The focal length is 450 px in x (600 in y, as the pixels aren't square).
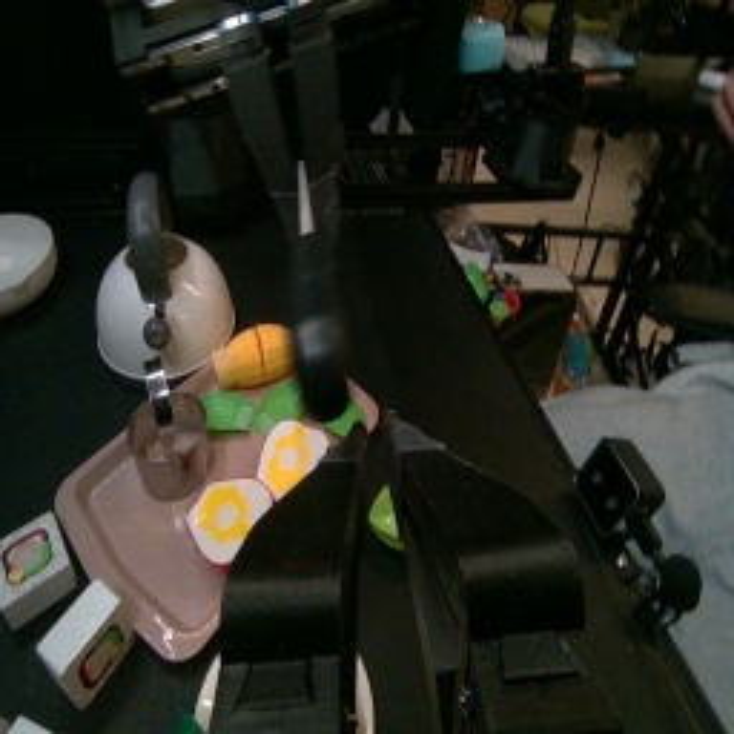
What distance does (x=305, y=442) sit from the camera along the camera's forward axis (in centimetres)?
32.9

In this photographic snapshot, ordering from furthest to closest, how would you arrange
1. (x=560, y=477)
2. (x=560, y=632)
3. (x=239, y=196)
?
(x=239, y=196)
(x=560, y=477)
(x=560, y=632)

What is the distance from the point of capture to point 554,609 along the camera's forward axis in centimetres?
7.1

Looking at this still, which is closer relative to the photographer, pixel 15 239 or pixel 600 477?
pixel 600 477

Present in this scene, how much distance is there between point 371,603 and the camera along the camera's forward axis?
0.954ft

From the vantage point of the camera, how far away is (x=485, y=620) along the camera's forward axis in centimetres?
7.1

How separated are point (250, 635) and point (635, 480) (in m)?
0.31

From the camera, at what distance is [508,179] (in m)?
0.66

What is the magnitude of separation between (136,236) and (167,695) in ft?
0.76

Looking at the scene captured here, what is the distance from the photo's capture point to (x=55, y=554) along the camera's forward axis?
26.9cm

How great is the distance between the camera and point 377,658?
0.27 metres

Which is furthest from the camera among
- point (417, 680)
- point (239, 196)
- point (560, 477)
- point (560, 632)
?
point (239, 196)

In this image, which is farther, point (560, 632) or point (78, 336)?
point (78, 336)

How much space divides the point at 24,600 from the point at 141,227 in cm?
19.5

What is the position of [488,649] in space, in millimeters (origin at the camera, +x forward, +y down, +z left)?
(70, 33, -19)

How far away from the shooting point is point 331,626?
0.229 ft

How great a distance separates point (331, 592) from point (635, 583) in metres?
0.32

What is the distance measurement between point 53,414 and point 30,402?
23mm

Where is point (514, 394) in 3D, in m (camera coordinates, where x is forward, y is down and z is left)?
(0.417, 0.017, -0.135)

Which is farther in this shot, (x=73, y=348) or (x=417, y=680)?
(x=73, y=348)

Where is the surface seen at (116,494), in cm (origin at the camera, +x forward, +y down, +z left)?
(31.6, 6.7, 17.8)

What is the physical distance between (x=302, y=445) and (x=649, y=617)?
0.829 ft

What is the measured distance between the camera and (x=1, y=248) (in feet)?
1.43
